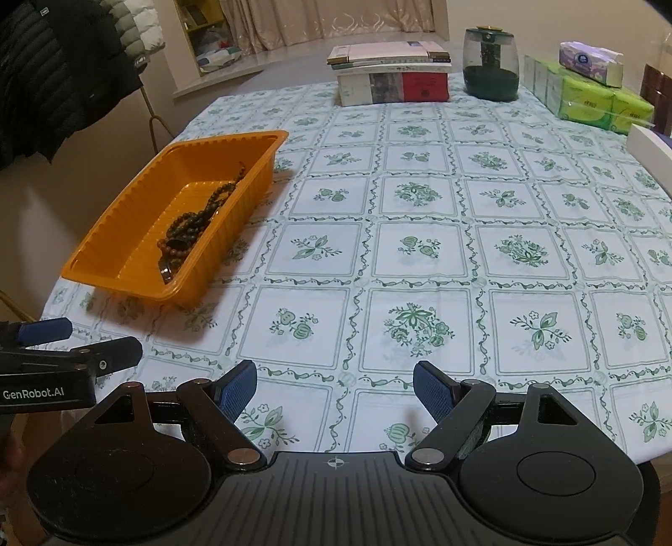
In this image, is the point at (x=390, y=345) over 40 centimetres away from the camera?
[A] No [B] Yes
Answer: A
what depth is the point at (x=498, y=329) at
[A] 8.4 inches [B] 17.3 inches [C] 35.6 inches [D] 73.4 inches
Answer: A
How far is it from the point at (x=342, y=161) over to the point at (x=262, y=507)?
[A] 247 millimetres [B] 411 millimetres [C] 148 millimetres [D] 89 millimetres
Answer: B
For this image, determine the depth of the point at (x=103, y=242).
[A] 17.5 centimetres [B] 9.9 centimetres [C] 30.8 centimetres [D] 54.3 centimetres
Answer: C
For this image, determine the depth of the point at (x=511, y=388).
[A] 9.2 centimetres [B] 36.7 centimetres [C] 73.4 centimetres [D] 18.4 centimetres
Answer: D
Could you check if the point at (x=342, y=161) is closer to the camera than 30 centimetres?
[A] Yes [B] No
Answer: B
